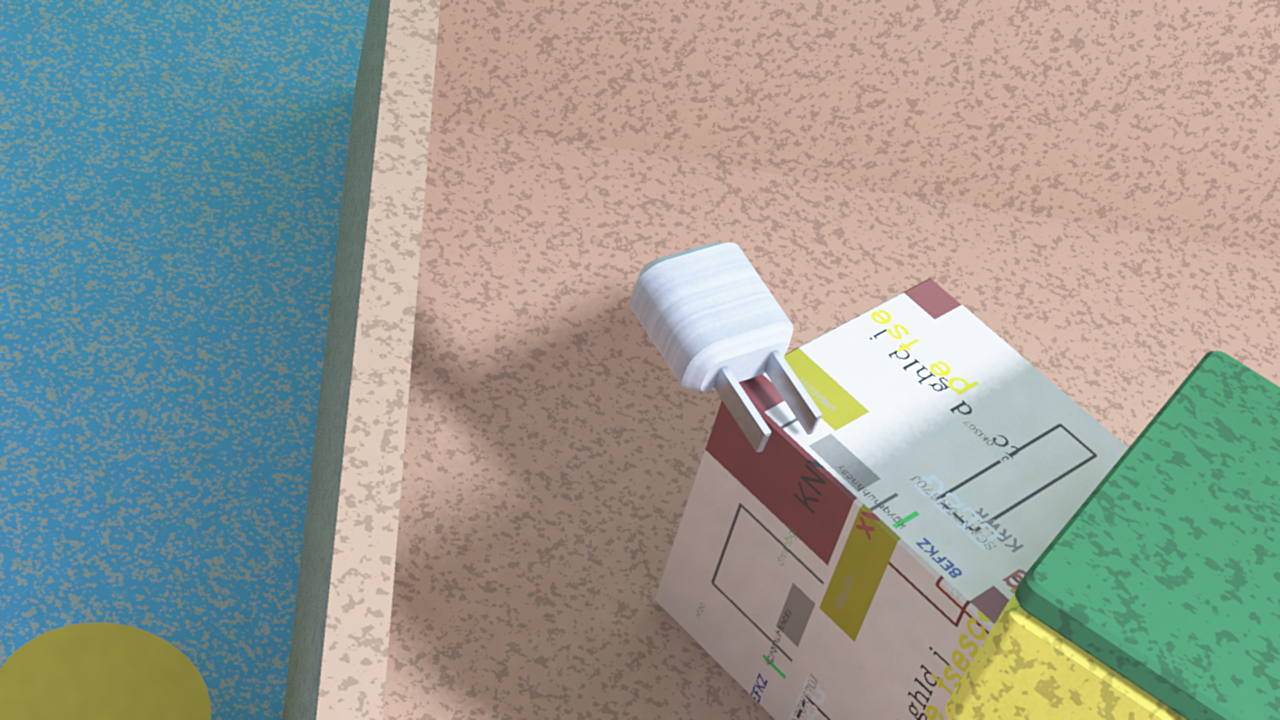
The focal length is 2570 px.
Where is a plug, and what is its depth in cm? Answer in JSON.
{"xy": [720, 331], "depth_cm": 52.2}
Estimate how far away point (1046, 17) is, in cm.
66.6
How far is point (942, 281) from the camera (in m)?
0.686
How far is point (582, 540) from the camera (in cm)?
59.4
